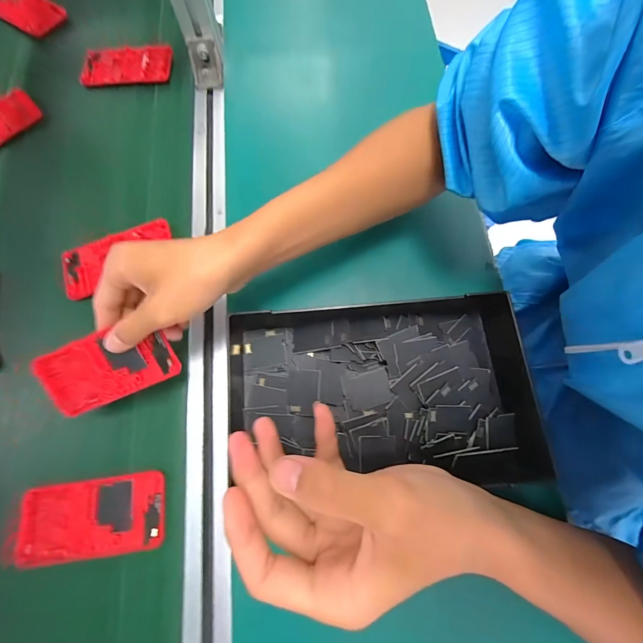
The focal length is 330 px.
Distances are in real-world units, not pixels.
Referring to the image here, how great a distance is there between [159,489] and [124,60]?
21.68 inches

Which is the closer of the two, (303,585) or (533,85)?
(303,585)

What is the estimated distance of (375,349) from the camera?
314 mm

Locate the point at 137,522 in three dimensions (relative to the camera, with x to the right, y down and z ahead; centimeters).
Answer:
(-16.1, 17.6, 29.1)

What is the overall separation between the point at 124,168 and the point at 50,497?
0.417m

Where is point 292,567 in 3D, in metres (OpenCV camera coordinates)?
(-0.015, 0.126, 0.169)

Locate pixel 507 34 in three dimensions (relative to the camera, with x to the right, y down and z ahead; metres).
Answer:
(0.117, -0.181, 0.210)

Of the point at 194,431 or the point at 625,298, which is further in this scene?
the point at 194,431

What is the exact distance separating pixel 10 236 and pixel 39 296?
12.6cm

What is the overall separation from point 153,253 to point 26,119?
369 mm

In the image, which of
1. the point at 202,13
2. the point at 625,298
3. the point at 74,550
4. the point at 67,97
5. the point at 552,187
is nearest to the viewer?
the point at 625,298

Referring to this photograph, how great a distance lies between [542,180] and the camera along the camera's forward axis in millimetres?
241

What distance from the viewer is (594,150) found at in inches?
8.32

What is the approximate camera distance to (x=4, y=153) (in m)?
0.434

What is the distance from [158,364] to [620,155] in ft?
1.218

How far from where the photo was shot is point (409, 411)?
296 mm

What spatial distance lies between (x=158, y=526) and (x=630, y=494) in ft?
1.469

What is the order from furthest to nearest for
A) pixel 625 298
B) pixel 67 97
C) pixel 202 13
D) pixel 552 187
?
pixel 67 97 > pixel 202 13 > pixel 552 187 > pixel 625 298

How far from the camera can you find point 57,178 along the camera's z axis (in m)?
0.463

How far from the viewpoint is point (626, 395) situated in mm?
212

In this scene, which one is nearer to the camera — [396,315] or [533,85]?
[533,85]

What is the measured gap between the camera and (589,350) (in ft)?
0.791

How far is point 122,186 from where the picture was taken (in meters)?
0.481
